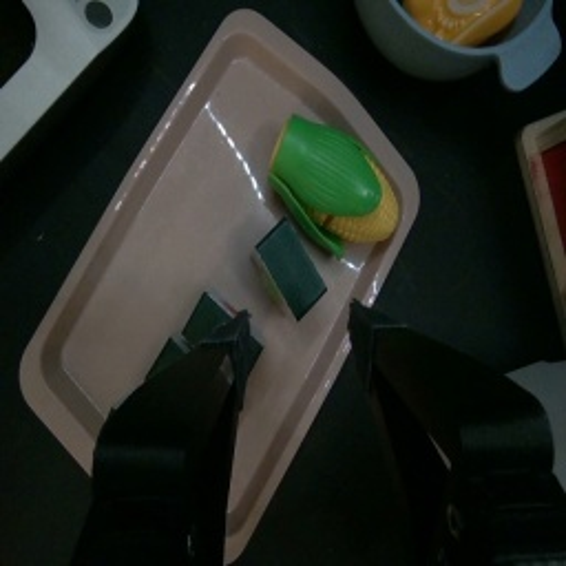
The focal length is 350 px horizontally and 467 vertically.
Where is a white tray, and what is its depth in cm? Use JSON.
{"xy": [186, 219], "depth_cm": 20.9}
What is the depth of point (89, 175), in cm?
20.5
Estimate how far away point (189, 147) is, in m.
0.211
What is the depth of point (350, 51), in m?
0.227
